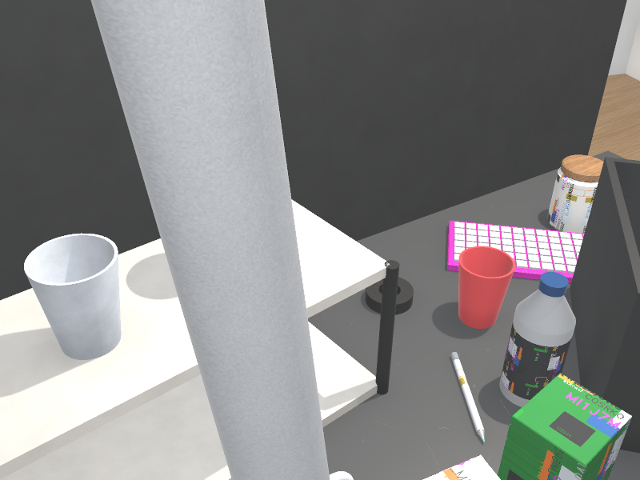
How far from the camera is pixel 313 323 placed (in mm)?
951

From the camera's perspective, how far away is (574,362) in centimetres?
89.0

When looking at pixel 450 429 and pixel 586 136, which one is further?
pixel 586 136

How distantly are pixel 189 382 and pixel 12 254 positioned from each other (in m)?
0.28

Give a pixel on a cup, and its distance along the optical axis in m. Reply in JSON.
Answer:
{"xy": [482, 290], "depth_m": 0.897}

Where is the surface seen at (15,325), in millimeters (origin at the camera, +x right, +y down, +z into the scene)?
(-293, 82, 653)

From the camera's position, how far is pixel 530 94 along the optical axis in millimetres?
1269

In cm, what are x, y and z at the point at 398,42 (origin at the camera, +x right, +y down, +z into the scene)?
(11.9, -30.3, 103.7)

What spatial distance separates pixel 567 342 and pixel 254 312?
579mm

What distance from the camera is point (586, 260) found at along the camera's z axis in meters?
0.93

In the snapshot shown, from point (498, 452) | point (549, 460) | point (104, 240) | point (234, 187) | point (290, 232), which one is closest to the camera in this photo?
point (234, 187)

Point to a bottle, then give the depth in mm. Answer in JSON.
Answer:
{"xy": [538, 340], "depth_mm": 765}

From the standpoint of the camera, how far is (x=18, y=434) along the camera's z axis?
1.781 ft

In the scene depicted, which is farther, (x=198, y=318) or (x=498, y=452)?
(x=498, y=452)

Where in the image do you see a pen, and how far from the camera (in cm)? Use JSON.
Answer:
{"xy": [468, 395], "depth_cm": 82.9}

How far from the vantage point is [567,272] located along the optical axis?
3.388 ft

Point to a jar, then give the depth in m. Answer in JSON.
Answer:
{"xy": [574, 193], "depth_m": 1.099}

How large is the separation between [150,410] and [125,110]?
0.62 m

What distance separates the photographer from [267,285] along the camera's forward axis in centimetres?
28.7

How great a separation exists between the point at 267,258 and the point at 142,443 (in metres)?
0.56

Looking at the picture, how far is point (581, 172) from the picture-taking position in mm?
1084
